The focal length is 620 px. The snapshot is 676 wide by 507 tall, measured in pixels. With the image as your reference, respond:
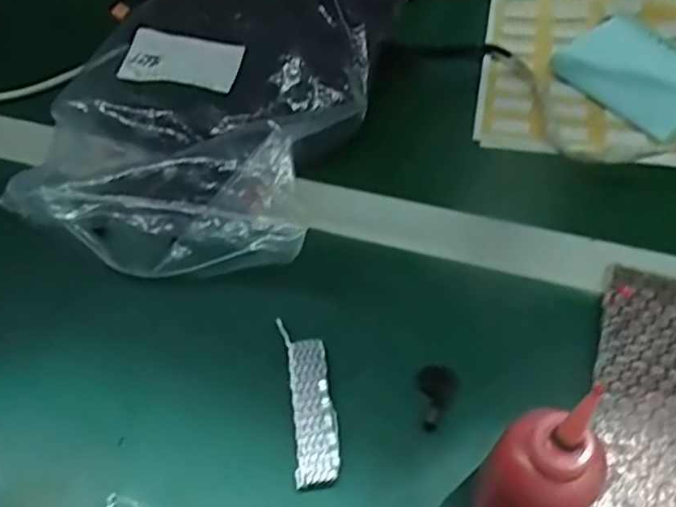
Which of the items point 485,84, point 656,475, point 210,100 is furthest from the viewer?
point 485,84

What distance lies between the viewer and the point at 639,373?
0.41 metres

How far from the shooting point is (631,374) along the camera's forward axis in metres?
0.41

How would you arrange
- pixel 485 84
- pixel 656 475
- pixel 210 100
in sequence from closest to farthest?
pixel 656 475 < pixel 210 100 < pixel 485 84

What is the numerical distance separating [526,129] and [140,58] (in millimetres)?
356

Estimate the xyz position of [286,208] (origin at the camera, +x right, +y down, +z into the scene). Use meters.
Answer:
(-0.036, -0.032, 0.444)

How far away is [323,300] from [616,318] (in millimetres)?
214

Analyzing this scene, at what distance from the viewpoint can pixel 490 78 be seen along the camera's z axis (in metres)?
0.62

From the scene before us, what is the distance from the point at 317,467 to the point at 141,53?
1.280 ft

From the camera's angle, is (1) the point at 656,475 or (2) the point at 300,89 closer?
(1) the point at 656,475

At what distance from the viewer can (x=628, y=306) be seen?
442mm

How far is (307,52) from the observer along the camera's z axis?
0.57 metres

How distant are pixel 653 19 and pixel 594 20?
0.06 meters

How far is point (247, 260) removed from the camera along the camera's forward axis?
479mm

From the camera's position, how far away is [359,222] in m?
0.49

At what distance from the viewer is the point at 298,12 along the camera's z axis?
0.57 m

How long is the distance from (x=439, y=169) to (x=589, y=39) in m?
0.20

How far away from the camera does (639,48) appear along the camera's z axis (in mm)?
617

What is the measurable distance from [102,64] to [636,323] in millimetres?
581

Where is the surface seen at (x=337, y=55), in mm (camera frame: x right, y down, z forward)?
(0, -181, 576)

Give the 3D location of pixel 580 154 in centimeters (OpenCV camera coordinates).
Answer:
(20.5, -8.4, 52.0)

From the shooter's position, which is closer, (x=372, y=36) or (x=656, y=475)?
(x=656, y=475)

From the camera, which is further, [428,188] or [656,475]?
[428,188]
